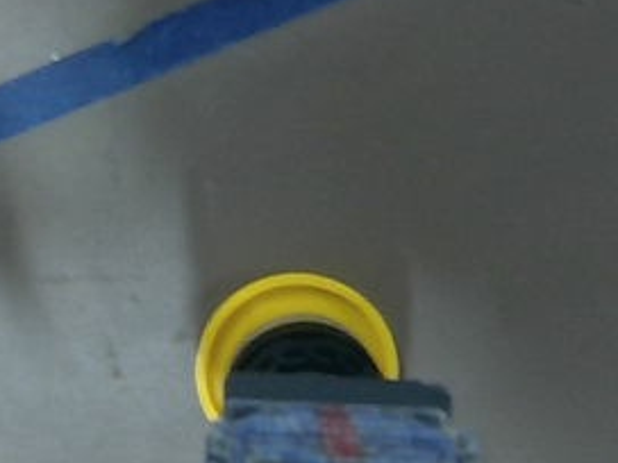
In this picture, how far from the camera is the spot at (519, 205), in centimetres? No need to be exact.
about 21 centimetres
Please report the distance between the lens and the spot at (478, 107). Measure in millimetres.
about 203 millimetres
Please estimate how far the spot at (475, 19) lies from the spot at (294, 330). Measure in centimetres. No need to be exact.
about 7 centimetres
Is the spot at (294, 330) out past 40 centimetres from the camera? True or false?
false
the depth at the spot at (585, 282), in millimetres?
about 214 millimetres
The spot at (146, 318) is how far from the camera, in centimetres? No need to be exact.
about 21 centimetres
